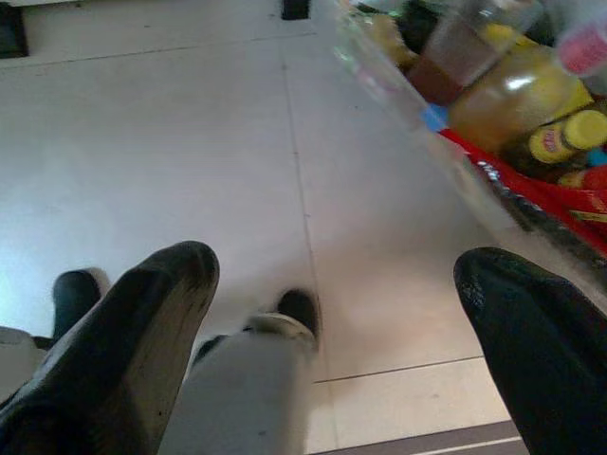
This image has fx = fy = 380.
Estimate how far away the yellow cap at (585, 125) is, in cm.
27.3
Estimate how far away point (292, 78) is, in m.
0.651
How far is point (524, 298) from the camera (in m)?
0.072
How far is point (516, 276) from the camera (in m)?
0.078
